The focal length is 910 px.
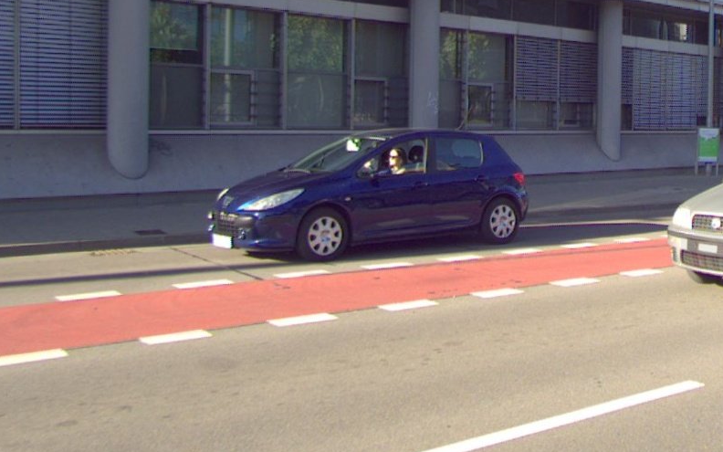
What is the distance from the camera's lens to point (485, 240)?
11973 mm

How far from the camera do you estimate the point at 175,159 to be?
15654mm

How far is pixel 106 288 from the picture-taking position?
8.92 meters

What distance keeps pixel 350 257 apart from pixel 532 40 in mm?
11660

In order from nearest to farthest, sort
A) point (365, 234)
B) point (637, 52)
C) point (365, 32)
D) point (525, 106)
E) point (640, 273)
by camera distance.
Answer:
point (640, 273) < point (365, 234) < point (365, 32) < point (525, 106) < point (637, 52)

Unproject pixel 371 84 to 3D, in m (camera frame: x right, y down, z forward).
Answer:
(0.21, -2.79, 18.68)

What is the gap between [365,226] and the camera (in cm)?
1097

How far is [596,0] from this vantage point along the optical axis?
2208 centimetres

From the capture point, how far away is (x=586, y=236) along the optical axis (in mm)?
12216

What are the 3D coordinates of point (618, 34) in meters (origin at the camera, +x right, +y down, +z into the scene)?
(6.32, -4.52, 21.44)

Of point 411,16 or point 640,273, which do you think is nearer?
point 640,273

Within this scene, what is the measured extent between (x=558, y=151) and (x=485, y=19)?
350cm

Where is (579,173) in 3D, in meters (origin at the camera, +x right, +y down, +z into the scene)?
(5.15, -1.14, 20.94)

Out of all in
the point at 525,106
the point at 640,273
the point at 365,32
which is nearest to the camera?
the point at 640,273

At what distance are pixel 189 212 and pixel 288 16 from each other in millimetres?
4937

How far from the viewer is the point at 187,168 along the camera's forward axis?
15.7 meters

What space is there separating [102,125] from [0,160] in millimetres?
1764

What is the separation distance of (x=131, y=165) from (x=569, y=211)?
7.23m

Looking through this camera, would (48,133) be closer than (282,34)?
Yes

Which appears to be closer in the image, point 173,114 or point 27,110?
point 27,110

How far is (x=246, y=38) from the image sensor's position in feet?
56.1

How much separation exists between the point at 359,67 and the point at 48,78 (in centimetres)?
599

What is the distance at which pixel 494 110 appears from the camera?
2039 cm
